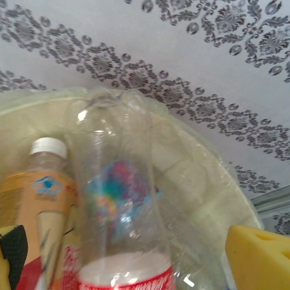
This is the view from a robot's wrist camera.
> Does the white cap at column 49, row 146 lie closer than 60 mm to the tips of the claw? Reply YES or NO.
NO
